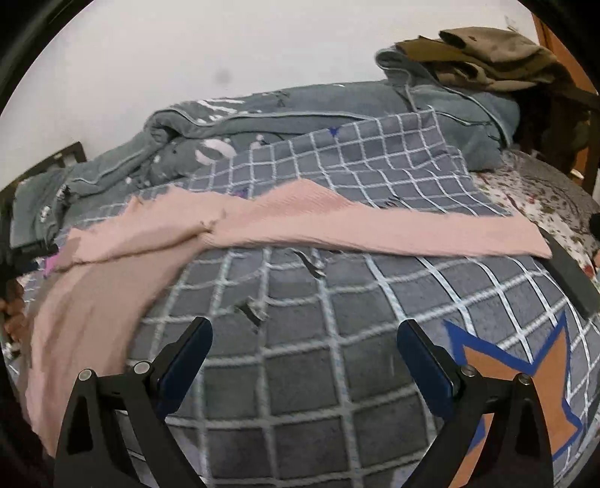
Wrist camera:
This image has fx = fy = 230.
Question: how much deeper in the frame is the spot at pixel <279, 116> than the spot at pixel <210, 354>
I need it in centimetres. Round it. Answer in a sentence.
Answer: The distance from the camera to the spot at pixel <279, 116> minus the distance to the spot at pixel <210, 354> comes out to 30 cm.

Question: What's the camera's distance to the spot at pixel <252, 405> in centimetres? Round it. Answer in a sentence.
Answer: The spot at pixel <252, 405> sits 10 cm from the camera.

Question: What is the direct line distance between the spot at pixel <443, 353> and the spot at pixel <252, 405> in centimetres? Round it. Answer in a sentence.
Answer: The Euclidean distance from the spot at pixel <443, 353> to the spot at pixel <252, 405> measures 10 cm.

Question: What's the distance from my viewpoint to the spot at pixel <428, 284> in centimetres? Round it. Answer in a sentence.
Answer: Looking through the camera, the spot at pixel <428, 284> is about 14 cm away.

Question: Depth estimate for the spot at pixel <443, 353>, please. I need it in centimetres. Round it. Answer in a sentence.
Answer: The estimated depth of the spot at pixel <443, 353> from the camera is 7 cm.

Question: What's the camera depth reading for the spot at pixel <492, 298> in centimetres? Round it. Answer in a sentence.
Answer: The spot at pixel <492, 298> lies at roughly 12 cm from the camera.

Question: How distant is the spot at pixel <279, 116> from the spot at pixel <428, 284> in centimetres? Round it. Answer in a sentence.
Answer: Taking depth into account, the spot at pixel <428, 284> and the spot at pixel <279, 116> are 44 cm apart.

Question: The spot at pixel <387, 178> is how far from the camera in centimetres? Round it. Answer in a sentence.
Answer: The spot at pixel <387, 178> sits 33 cm from the camera.

